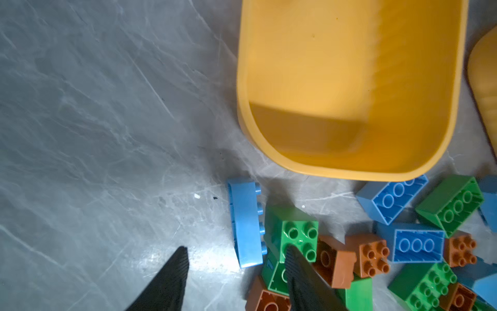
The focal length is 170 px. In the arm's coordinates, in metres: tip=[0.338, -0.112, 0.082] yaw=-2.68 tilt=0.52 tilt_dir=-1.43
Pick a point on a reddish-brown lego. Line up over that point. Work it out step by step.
Reddish-brown lego: pixel (263, 300)
Spot straight below the gripper: (224, 217)
Error right in the image ≈ 0.033 m
Error up in the image ≈ -0.067 m
Image right, in the arm's axes = (cos(yaw), sin(yaw)) = (cos(-2.68), sin(-2.68)) = (-0.895, -0.445)
Image up, in the arm's axes = (-sin(yaw), cos(yaw)) = (0.445, -0.895)
Move = error right × image right + error up × image up = 0.033 × (-0.895, -0.445) + (-0.067) × (0.445, -0.895) = (-0.059, 0.045) m
Target = tip + move = (0.338, -0.112) + (-0.059, 0.045) = (0.279, -0.067) m
Length of the move = √((-0.059)² + 0.045²) = 0.074 m
Lined up already (within 0.02 m)? 0.074 ≥ 0.02, so no
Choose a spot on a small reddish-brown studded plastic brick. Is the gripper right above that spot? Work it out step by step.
Small reddish-brown studded plastic brick: pixel (368, 245)
Spot straight below the gripper: (224, 217)
Error right in the image ≈ 0.142 m
Error up in the image ≈ -0.031 m
Image right, in the arm's axes = (cos(yaw), sin(yaw)) = (cos(-2.68), sin(-2.68)) = (-0.895, -0.445)
Image up, in the arm's axes = (-sin(yaw), cos(yaw)) = (0.445, -0.895)
Move = error right × image right + error up × image up = 0.142 × (-0.895, -0.445) + (-0.031) × (0.445, -0.895) = (-0.141, -0.035) m
Target = tip + move = (0.338, -0.112) + (-0.141, -0.035) = (0.197, -0.147) m
Length of the move = √((-0.141)² + (-0.035)²) = 0.145 m
Lined up (within 0.02 m)? 0.145 ≥ 0.02, so no
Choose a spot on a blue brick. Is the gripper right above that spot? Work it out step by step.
Blue brick: pixel (384, 199)
Spot straight below the gripper: (224, 217)
Error right in the image ≈ 0.155 m
Error up in the image ≈ 0.013 m
Image right, in the arm's axes = (cos(yaw), sin(yaw)) = (cos(-2.68), sin(-2.68)) = (-0.895, -0.445)
Image up, in the arm's axes = (-sin(yaw), cos(yaw)) = (0.445, -0.895)
Move = error right × image right + error up × image up = 0.155 × (-0.895, -0.445) + 0.013 × (0.445, -0.895) = (-0.133, -0.081) m
Target = tip + move = (0.338, -0.112) + (-0.133, -0.081) = (0.205, -0.193) m
Length of the move = √((-0.133)² + (-0.081)²) = 0.156 m
Lined up (within 0.02 m)? 0.156 ≥ 0.02, so no
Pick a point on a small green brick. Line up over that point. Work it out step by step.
Small green brick: pixel (444, 216)
Spot straight below the gripper: (224, 217)
Error right in the image ≈ 0.232 m
Error up in the image ≈ -0.007 m
Image right, in the arm's axes = (cos(yaw), sin(yaw)) = (cos(-2.68), sin(-2.68)) = (-0.895, -0.445)
Image up, in the arm's axes = (-sin(yaw), cos(yaw)) = (0.445, -0.895)
Move = error right × image right + error up × image up = 0.232 × (-0.895, -0.445) + (-0.007) × (0.445, -0.895) = (-0.211, -0.097) m
Target = tip + move = (0.338, -0.112) + (-0.211, -0.097) = (0.127, -0.209) m
Length of the move = √((-0.211)² + (-0.097)²) = 0.232 m
Lined up already (within 0.02 m)? 0.232 ≥ 0.02, so no
